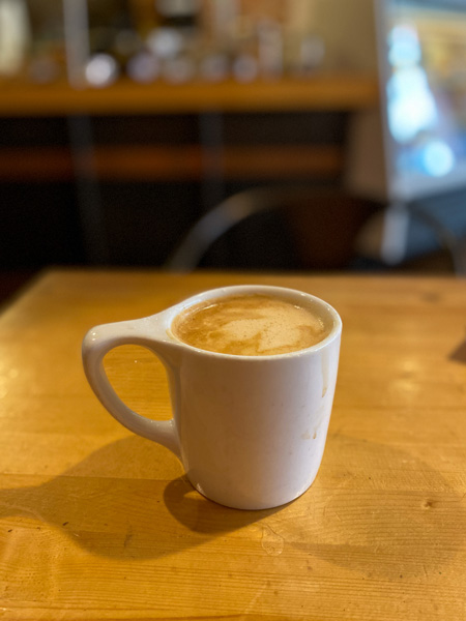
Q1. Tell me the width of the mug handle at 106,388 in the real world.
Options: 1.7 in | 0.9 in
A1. 1.7 in

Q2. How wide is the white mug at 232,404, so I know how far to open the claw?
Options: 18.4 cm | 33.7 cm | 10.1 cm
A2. 10.1 cm

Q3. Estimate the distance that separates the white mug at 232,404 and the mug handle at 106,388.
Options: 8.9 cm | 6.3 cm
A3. 6.3 cm

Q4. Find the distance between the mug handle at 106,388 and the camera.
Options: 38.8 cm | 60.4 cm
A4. 38.8 cm

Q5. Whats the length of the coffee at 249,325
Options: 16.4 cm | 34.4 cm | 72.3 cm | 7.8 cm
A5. 7.8 cm

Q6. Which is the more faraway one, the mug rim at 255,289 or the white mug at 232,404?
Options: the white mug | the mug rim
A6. the mug rim

